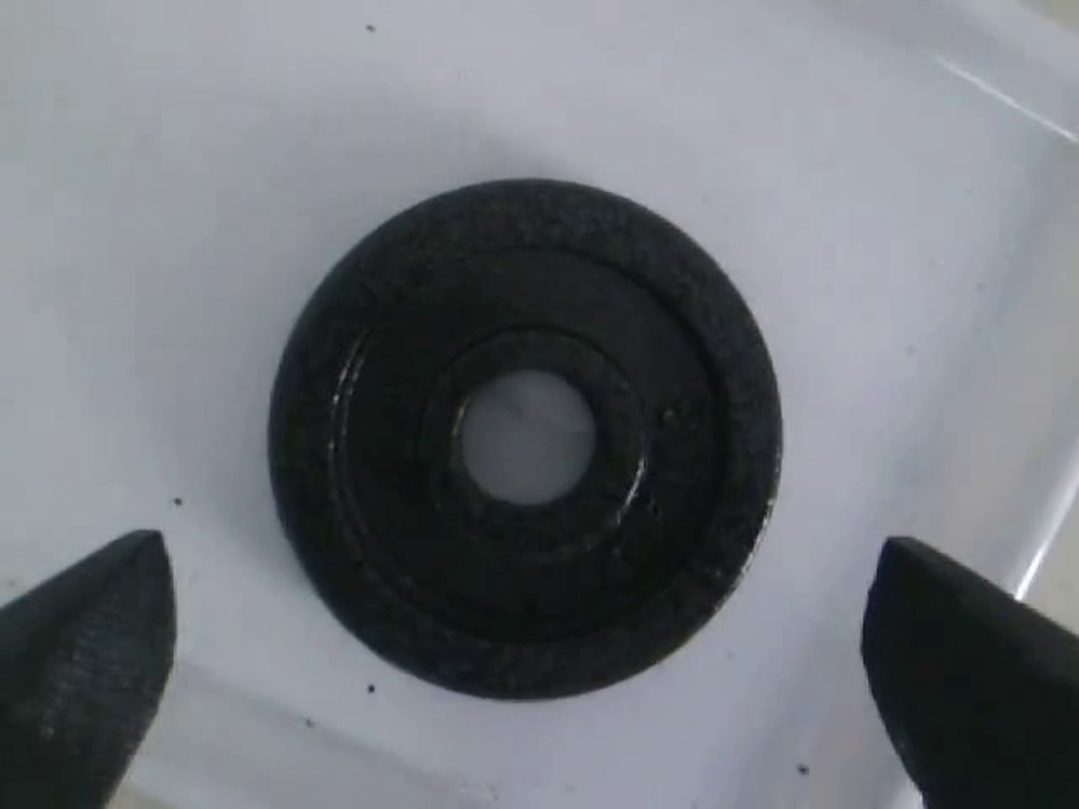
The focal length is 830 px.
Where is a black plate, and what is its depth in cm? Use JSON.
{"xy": [525, 435], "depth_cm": 16.1}
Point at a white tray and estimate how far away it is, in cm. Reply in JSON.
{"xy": [203, 152], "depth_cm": 15.7}
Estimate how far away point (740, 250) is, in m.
0.166
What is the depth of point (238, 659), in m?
0.161
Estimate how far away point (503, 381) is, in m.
0.159
